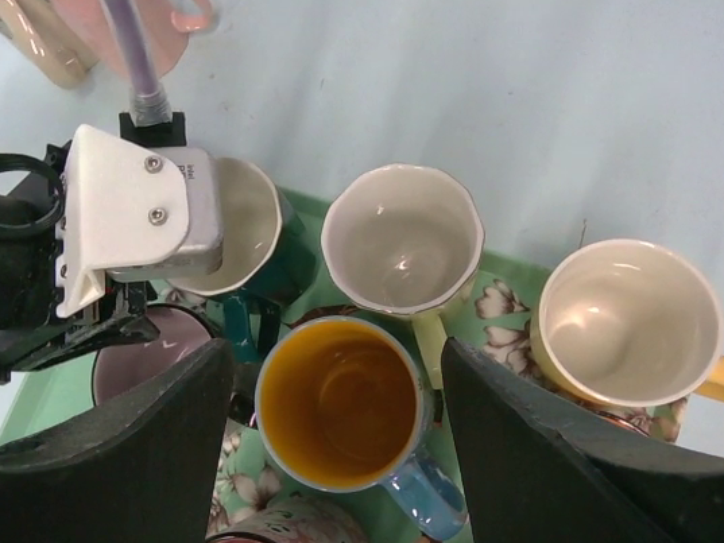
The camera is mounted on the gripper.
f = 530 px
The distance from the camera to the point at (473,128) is 40.9cm.
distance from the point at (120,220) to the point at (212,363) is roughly 7.9cm
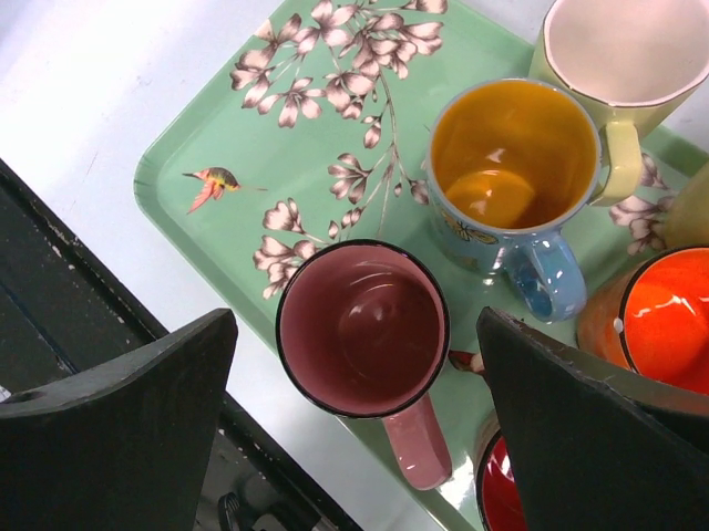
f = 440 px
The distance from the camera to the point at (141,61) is 43.0cm.
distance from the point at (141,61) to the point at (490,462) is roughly 47.0cm
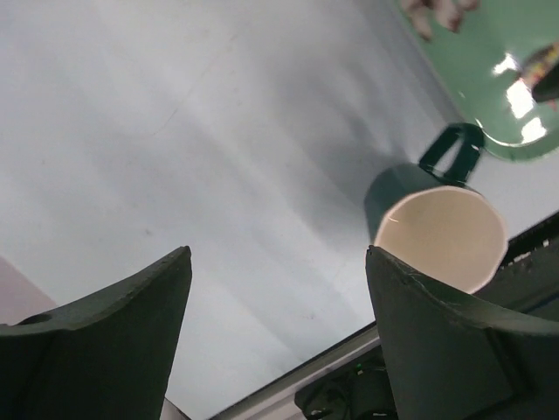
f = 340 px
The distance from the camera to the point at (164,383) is 11.5cm.
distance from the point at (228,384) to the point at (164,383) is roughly 36.8cm
